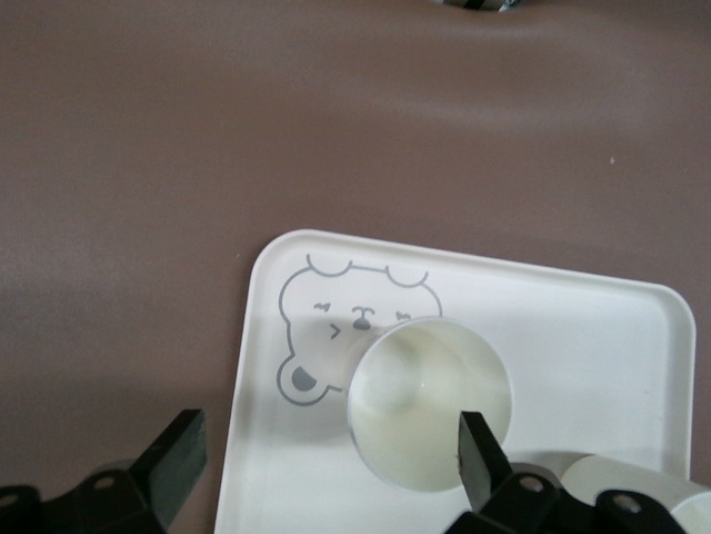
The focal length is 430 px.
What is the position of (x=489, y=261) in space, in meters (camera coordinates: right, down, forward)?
(0.084, -0.006, 0.277)

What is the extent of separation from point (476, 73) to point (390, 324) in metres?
0.182

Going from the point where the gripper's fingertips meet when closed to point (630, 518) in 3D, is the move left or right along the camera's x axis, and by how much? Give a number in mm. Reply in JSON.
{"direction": "right", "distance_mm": 67}

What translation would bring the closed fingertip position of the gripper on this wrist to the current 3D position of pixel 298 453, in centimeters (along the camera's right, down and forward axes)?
(-2.5, 4.4, 8.8)

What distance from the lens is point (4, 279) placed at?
0.233 metres

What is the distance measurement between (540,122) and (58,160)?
30.9 cm

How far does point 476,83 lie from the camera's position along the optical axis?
0.296 meters

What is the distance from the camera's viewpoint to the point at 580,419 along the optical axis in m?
0.290

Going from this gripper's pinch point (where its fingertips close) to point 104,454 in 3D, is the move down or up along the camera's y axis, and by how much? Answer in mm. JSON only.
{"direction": "down", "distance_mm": 39}

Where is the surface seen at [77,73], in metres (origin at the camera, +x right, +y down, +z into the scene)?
(-0.164, -0.115, 0.248)

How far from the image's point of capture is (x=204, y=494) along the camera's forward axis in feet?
0.800

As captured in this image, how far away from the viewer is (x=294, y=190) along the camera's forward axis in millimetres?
267

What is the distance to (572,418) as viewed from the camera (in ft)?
0.948

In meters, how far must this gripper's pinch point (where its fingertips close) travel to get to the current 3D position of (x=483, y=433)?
0.060

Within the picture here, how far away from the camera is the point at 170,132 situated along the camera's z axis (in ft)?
0.839

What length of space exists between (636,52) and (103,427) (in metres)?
0.441

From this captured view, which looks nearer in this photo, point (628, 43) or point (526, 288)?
point (526, 288)

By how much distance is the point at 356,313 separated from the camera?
26.5cm

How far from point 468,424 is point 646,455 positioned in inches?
9.60

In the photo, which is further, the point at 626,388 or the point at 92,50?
the point at 626,388

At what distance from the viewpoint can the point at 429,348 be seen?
0.885 ft

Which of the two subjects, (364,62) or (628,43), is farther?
(628,43)

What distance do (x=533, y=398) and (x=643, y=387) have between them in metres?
0.087

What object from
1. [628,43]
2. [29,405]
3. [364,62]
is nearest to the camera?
[29,405]

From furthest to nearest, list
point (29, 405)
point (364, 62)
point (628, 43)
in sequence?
point (628, 43) > point (364, 62) > point (29, 405)

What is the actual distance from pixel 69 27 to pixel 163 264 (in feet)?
0.488

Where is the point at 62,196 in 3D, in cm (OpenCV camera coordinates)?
(-16.8, -4.3, 24.2)
